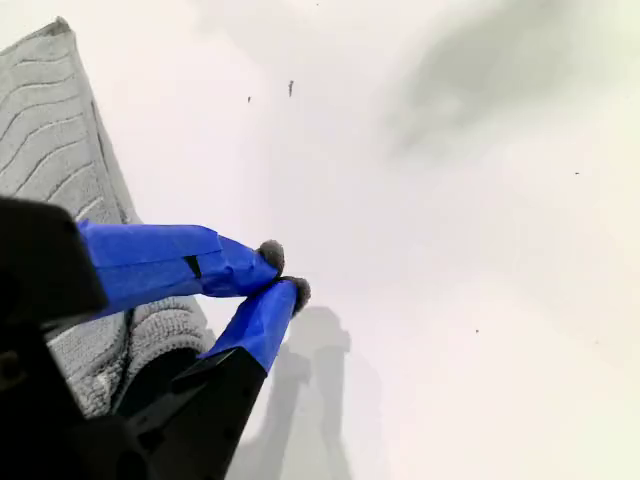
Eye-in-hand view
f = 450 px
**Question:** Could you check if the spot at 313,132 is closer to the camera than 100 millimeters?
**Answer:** No

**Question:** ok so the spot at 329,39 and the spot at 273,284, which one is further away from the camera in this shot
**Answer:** spot at 329,39

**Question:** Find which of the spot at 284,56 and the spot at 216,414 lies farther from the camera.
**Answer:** spot at 284,56

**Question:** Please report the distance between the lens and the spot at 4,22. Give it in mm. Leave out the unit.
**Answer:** 355

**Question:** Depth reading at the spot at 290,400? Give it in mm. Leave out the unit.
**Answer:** 171

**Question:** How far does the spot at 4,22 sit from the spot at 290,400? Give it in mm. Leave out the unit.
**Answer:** 382

